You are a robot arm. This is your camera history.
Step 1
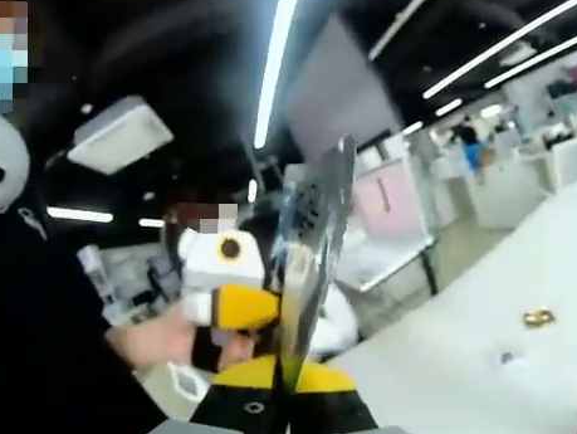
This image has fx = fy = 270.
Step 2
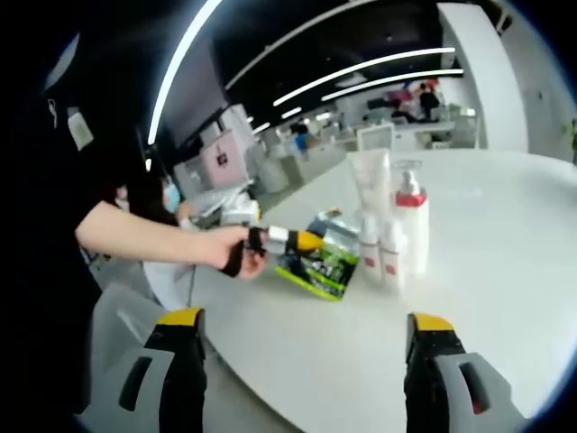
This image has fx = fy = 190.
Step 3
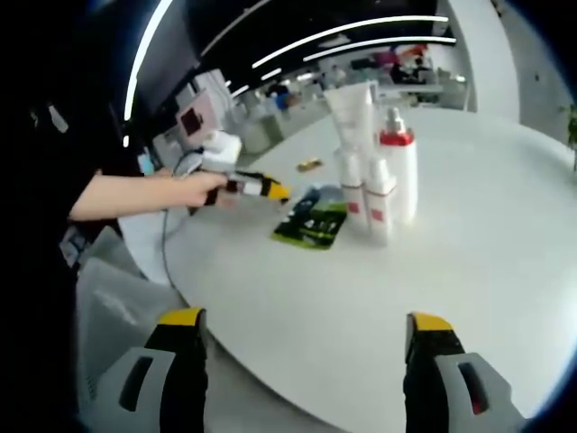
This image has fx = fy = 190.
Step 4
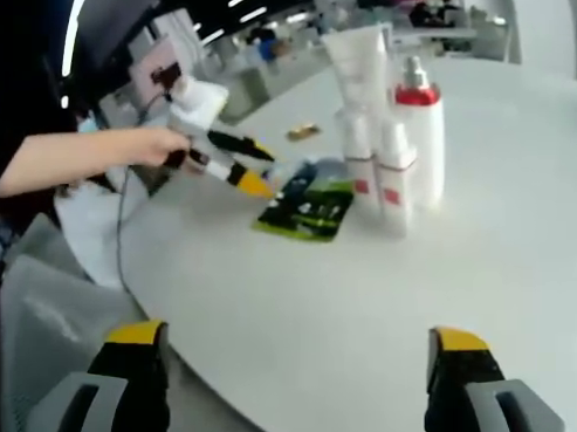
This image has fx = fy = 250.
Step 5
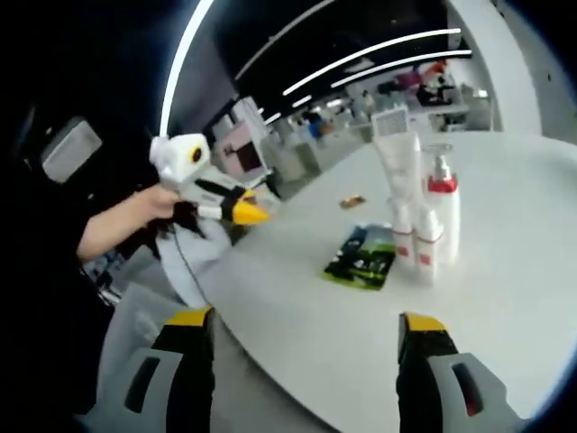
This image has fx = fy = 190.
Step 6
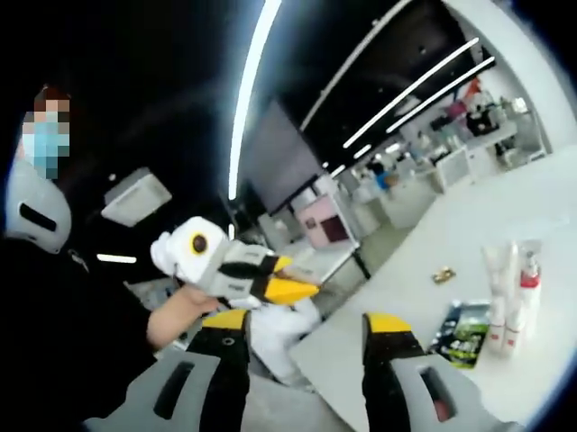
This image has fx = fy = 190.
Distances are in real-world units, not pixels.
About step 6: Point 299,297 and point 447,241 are 0.64 metres apart.
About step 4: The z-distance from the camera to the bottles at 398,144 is 0.17 metres.
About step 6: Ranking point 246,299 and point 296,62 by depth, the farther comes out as point 296,62.
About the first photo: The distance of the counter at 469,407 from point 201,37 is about 2.67 metres.
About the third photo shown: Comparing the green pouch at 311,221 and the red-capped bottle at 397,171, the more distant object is the green pouch.
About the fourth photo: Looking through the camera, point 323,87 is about 0.74 metres away.
